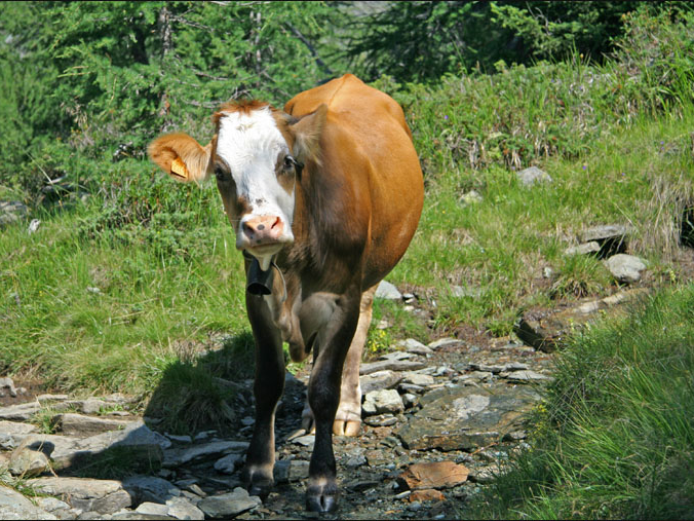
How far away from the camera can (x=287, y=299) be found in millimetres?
4500

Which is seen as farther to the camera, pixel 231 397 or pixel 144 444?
pixel 231 397

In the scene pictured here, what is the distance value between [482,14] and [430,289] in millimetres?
6912

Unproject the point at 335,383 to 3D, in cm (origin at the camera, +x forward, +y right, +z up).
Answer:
(462, -7, -71)

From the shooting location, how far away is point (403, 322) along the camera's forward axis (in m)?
7.05

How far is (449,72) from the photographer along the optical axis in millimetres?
12375

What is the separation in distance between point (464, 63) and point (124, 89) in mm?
6339

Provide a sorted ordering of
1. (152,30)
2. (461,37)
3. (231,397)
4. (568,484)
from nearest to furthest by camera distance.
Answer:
(568,484)
(231,397)
(152,30)
(461,37)

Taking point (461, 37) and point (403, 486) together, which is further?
point (461, 37)

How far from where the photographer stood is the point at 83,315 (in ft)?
22.9

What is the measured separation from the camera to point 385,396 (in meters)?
5.80

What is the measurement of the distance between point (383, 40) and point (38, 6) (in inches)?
240

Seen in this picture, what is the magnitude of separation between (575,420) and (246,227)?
1918 mm

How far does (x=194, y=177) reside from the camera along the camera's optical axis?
4.40 m

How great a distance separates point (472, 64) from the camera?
13492mm

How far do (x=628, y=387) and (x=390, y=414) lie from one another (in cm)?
216

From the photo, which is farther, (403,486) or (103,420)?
(103,420)

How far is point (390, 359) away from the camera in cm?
654

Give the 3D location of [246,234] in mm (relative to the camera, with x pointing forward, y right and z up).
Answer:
(3648, -455, 117)

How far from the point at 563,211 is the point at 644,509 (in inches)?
195

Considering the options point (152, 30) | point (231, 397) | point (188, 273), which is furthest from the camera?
point (152, 30)

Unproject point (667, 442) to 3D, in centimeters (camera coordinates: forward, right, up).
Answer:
(327, 131, -74)

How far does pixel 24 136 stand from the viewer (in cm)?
1577
